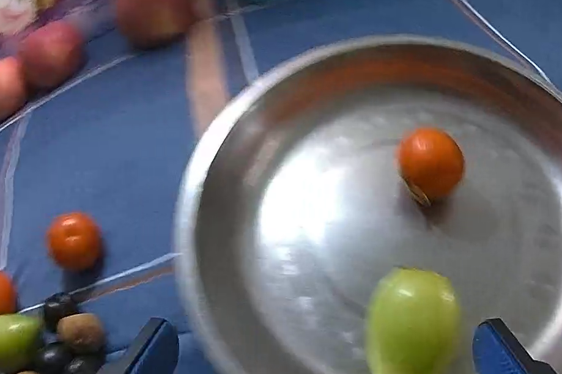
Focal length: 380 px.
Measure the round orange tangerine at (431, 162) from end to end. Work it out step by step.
Real size ≈ 3.8 cm
Edge pixels: (410, 133), (452, 192)
Size in the image = √((452 - 410)² + (192 - 133)²) = 72 px
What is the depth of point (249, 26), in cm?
29.0
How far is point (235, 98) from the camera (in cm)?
24.4
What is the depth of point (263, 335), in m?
0.169
